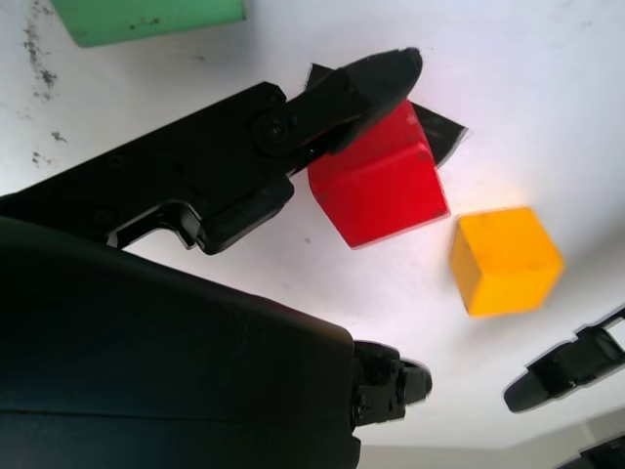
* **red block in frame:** Yes.
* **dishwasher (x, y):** No dishwasher in this image.
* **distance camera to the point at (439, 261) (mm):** 283
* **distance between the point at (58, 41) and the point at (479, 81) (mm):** 177
